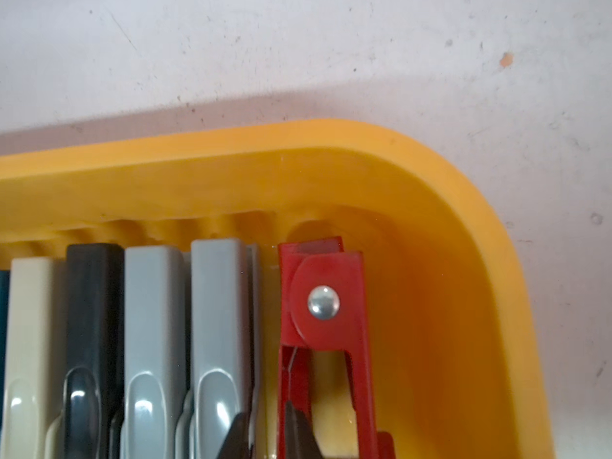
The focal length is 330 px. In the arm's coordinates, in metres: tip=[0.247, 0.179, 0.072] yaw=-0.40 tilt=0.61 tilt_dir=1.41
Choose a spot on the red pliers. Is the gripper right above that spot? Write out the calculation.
Red pliers: pixel (326, 306)
Going straight down, the gripper lands at: (309, 374)
Error right in the image ≈ 0.010 m
Error up in the image ≈ 0.033 m
Image right, in the arm's axes = (cos(yaw), sin(yaw)) = (cos(-0.40), sin(-0.40)) = (0.921, -0.389)
Image up, in the arm's axes = (-sin(yaw), cos(yaw)) = (0.389, 0.921)
Move = error right × image right + error up × image up = 0.010 × (0.921, -0.389) + 0.033 × (0.389, 0.921) = (0.022, 0.027) m
New position = tip + move = (0.247, 0.179) + (0.022, 0.027) = (0.269, 0.206) m
Distance to move = √(0.022² + 0.027²) = 0.035 m
Lined up (within 0.02 m)? 0.035 ≥ 0.02, so no
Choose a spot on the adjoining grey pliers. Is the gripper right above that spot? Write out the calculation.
Adjoining grey pliers: pixel (219, 315)
Going straight down, the gripper lands at: (309, 374)
Error right in the image ≈ -0.035 m
Error up in the image ≈ 0.028 m
Image right, in the arm's axes = (cos(yaw), sin(yaw)) = (cos(-0.40), sin(-0.40)) = (0.921, -0.389)
Image up, in the arm's axes = (-sin(yaw), cos(yaw)) = (0.389, 0.921)
Move = error right × image right + error up × image up = -0.035 × (0.921, -0.389) + 0.028 × (0.389, 0.921) = (-0.021, 0.039) m
New position = tip + move = (0.247, 0.179) + (-0.021, 0.039) = (0.226, 0.218) m
Distance to move = √((-0.021)² + 0.039²) = 0.044 m
Lined up (within 0.02 m)? 0.044 ≥ 0.02, so no
